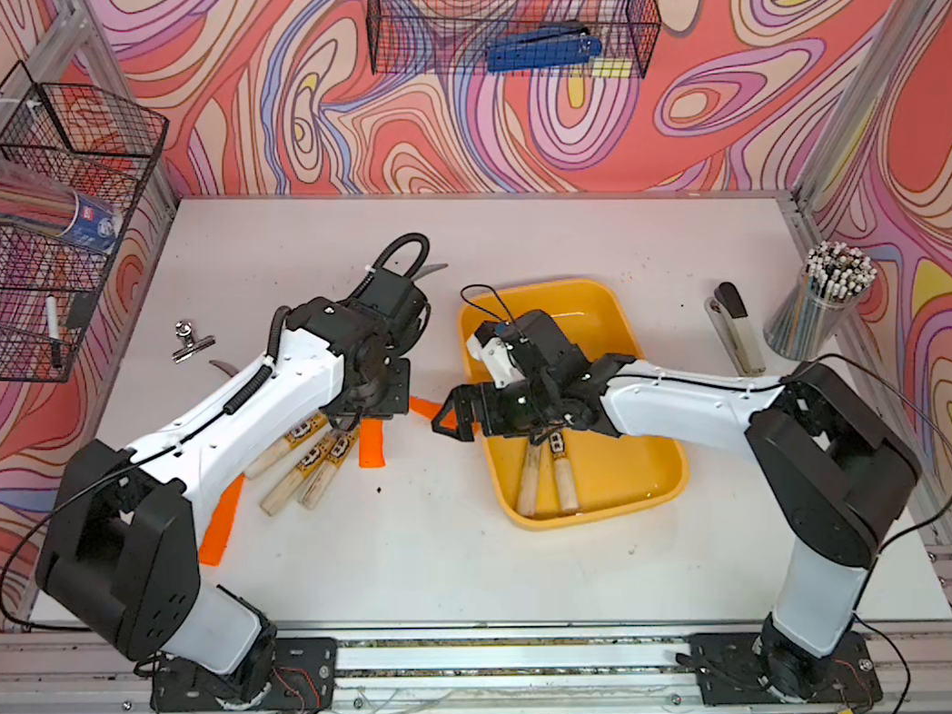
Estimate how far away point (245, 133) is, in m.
1.152
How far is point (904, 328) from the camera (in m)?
1.004
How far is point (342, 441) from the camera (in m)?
0.906
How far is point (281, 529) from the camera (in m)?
0.867
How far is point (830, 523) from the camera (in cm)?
48.4
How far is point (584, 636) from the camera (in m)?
0.781
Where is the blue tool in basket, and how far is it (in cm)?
(576, 43), 88.1 cm
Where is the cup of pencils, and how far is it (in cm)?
(834, 275), 88.1 cm
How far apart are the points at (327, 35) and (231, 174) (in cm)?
35.4
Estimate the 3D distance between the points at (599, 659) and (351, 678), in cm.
28.8
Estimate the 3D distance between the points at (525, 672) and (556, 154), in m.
0.804
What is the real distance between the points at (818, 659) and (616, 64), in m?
0.681
